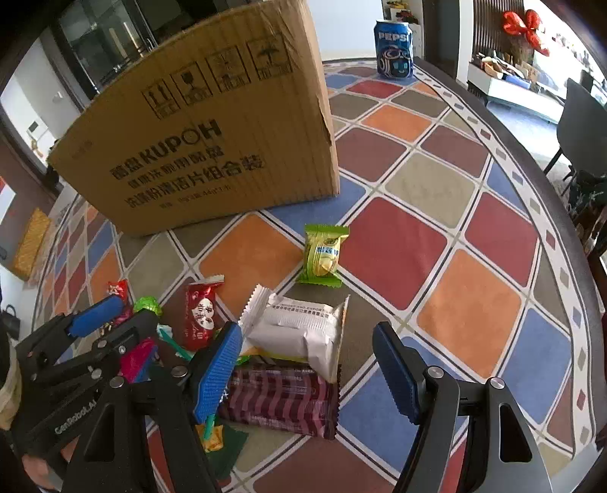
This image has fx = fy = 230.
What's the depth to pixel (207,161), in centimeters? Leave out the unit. 13.5
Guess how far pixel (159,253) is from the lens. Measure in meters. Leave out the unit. 0.200
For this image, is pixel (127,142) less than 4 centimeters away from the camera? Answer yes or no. No
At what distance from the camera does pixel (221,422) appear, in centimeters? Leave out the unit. 11.7
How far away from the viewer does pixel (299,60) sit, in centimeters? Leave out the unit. 8.0
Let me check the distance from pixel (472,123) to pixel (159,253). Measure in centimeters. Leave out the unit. 39.6
